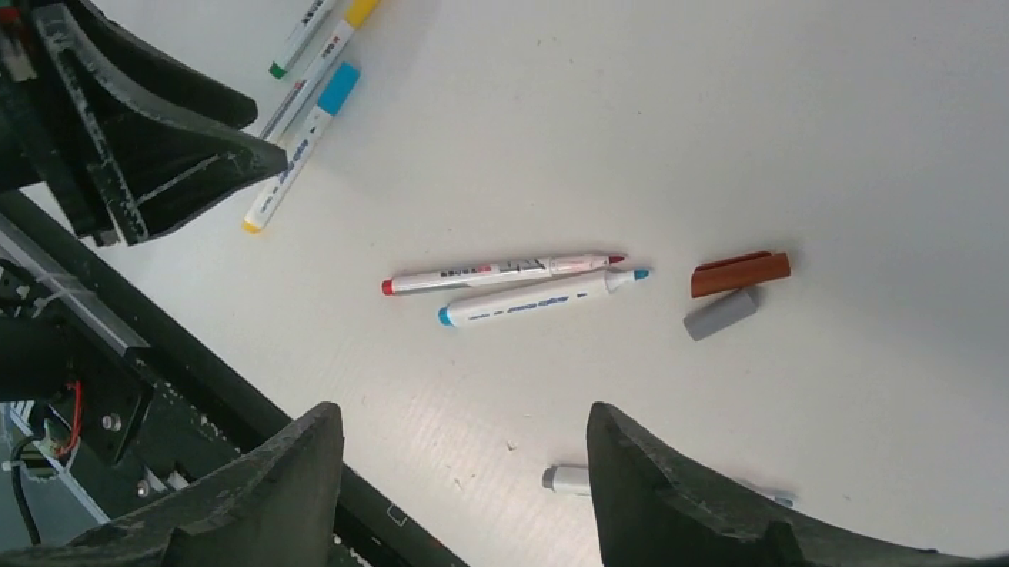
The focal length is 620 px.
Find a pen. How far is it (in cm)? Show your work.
Location: (518, 270)
Edge pixels: (381, 288), (623, 257)
Span in pixels = √((623 − 381)² + (288 − 257)²) = 244 px
Actual span ≈ 13.6 cm
Distance = focal length × actual span / span in pixels = 620 × 13.6 / 244 = 34.6 cm
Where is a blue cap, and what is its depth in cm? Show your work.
Location: (343, 82)
Edge pixels: (325, 111), (352, 65)
Span in pixels = √((352 − 325)² + (111 − 65)²) = 53 px
Actual span ≈ 3.1 cm
Distance = focal length × actual span / span in pixels = 620 × 3.1 / 53 = 36.3 cm
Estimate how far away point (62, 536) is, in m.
0.48
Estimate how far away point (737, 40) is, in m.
0.28
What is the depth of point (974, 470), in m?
0.24
